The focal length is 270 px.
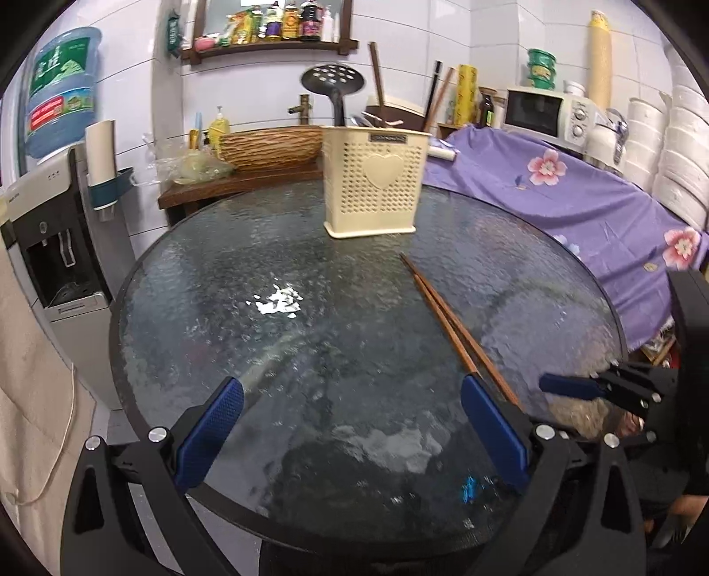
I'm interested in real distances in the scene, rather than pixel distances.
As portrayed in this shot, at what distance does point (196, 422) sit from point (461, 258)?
360 mm

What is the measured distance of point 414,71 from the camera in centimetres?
101.8

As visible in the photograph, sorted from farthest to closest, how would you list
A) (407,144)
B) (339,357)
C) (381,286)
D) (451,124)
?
(451,124) > (407,144) > (381,286) > (339,357)

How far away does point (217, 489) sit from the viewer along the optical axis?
0.12 m

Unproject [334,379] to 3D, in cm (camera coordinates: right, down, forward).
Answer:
(-1.4, 6.0, 19.4)

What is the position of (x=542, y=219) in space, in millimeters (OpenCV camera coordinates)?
(596, -249, 680)

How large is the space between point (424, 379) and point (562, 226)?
810mm

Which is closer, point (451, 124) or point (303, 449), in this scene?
point (303, 449)

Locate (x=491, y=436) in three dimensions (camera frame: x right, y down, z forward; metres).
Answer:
(0.049, 0.049, 0.079)

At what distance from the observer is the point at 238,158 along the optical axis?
2.438 ft

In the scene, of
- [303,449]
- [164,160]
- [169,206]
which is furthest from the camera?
[169,206]

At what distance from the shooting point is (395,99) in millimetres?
946

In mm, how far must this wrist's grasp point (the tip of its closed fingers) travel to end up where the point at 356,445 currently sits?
61

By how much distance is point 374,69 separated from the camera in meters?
0.25

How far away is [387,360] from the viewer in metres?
0.21

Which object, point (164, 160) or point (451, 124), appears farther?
point (451, 124)

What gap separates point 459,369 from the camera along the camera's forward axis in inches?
7.99

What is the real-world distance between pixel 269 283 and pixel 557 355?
12.42 inches

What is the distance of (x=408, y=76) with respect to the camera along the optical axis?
1.03 metres

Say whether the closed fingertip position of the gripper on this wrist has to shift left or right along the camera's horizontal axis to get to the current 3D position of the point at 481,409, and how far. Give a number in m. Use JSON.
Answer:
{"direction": "right", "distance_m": 0.050}

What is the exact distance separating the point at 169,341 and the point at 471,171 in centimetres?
99.4

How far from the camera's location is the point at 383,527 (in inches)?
4.31

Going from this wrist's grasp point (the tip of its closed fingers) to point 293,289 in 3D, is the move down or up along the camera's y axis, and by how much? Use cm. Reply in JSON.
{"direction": "up", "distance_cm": 4.5}

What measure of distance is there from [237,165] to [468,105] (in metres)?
1.14

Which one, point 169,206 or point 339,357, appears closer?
point 339,357

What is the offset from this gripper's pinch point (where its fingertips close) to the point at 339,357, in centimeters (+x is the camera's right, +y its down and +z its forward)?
(-1.1, 1.1, 8.1)

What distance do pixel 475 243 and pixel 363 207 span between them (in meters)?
0.19
